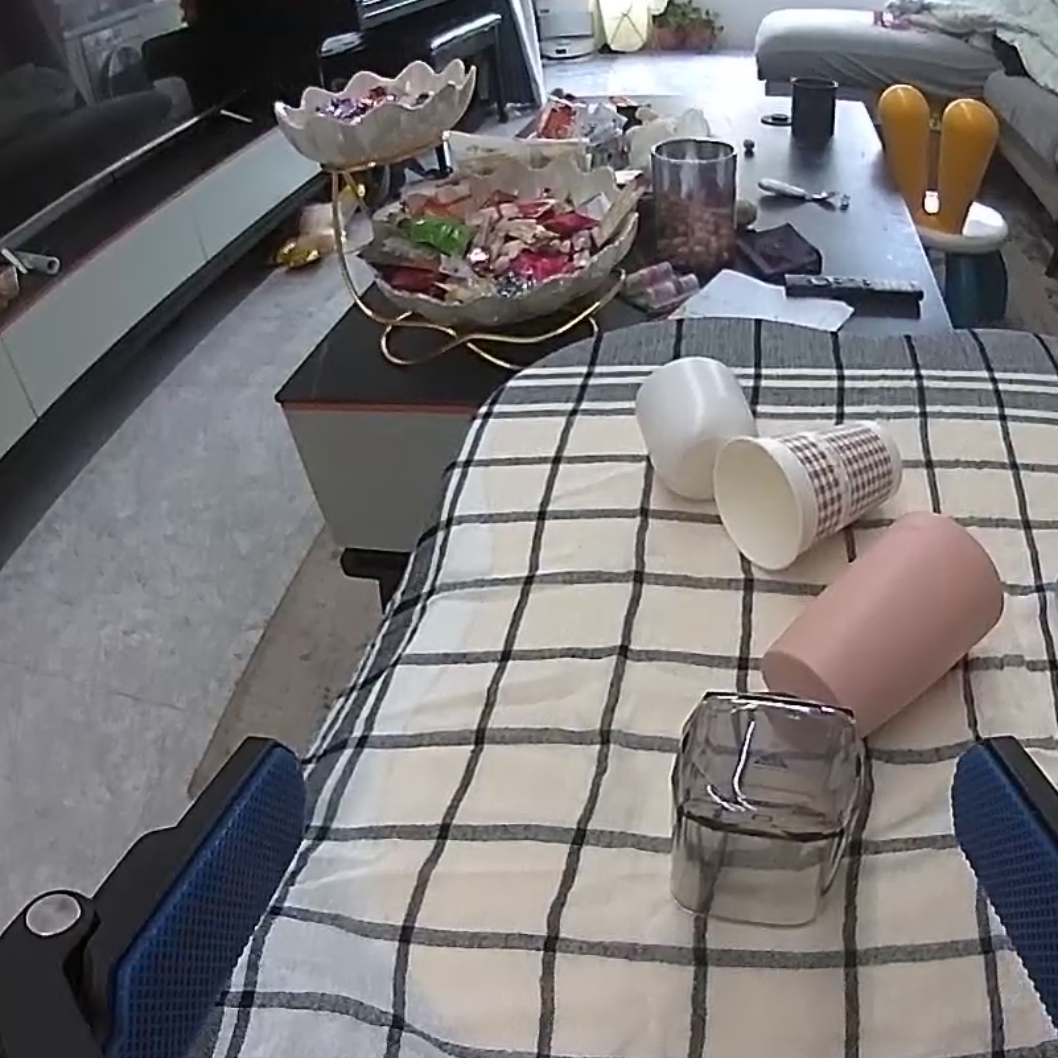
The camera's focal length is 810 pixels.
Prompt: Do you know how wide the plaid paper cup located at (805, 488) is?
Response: 2.4 inches

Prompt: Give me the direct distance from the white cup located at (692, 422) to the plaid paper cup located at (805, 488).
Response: Estimated: 3.2 inches.

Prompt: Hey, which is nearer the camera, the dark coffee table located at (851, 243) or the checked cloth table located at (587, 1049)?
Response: That would be the checked cloth table.

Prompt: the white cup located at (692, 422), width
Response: Close to 2.5 inches.

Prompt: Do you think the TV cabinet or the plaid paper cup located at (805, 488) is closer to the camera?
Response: Should be the plaid paper cup.

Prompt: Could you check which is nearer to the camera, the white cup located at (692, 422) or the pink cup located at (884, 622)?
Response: The pink cup is closest.

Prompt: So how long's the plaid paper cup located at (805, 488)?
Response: Around 4.3 inches, longest side.

